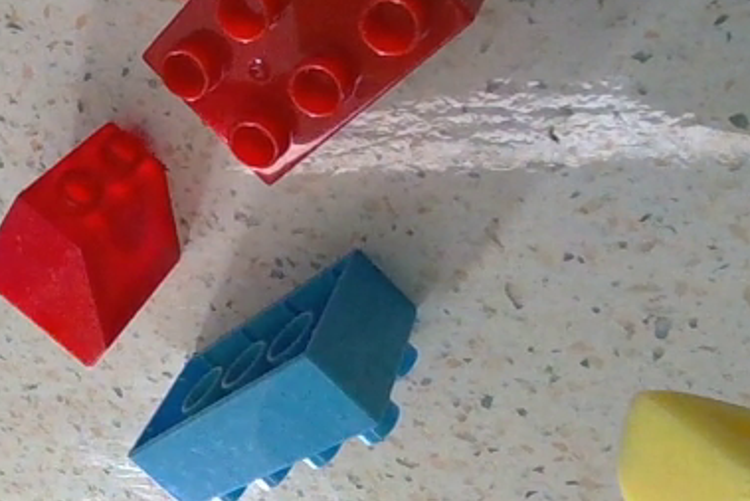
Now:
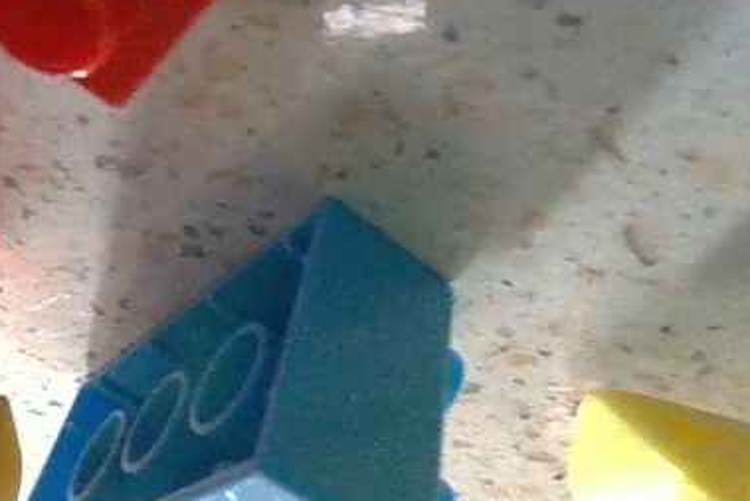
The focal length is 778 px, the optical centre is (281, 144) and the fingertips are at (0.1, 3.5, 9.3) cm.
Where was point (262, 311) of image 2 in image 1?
[311, 306]
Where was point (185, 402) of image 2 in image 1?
[264, 351]
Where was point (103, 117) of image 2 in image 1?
[244, 192]
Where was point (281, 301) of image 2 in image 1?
[322, 299]
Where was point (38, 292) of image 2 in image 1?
[179, 292]
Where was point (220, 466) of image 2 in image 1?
[283, 362]
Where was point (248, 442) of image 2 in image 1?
[299, 352]
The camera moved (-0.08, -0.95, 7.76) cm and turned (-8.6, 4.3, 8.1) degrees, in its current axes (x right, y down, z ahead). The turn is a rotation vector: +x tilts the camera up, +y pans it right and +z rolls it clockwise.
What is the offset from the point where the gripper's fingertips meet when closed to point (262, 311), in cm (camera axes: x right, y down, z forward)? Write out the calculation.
Match in image 1: (311, 306)
Lens distortion: small
With the camera's turn undone = (311, 306) rotated by (8.6, -4.3, -8.1) degrees = (267, 186)
Shift in y = 186 - 311 = -125 px
Pixels from centre = 186 - 144 = 42 px
Depth = (focal length * move down - pixels from centre * move ahead) / shift = (778 * (-0.95) - 42 * 7.76) / (-125) = (-739.1 - 325.92) / (-125) = -1065.02 / (-125) = 8.5 cm
Right of the camera = (x - centre x) * depth / focal length = (262 - 281) * 8.5 / 778 = -0.2 cm
Down from the camera = (y - centre y) * depth / focal length = (311 - 144) * 8.5 / 778 = 1.8 cm
Offset = (right, down, depth) - fingertips = (-0.2, 1.8, 8.5) - (0.1, 3.5, 9.3) = (-0.3, -1.7, -0.8) cm
Between the fingers? no
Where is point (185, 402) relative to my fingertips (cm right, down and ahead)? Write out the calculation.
Match in image 1: (264, 351)
Lens distortion: small
With the camera's turn undone = (264, 351) rotated by (8.6, -4.3, -8.1) degrees = (227, 235)
Shift in y = 235 - 402 = -167 px
Pixels from centre = 235 - 144 = 91 px
Depth = (focal length * move down - pixels from centre * move ahead) / shift = (778 * (-0.95) - 91 * 7.76) / (-167) = (-739.1 - 706.16) / (-167) = -1445.26 / (-167) = 8.7 cm
Right of the camera = (x - centre x) * depth / focal length = (185 - 281) * 8.7 / 778 = -1.1 cm
Down from the camera = (y - centre y) * depth / focal length = (402 - 144) * 8.7 / 778 = 2.9 cm
Offset = (right, down, depth) - fingertips = (-1.1, 2.9, 8.7) - (0.1, 3.5, 9.3) = (-1.2, -0.6, -0.6) cm
Between the fingers? yes
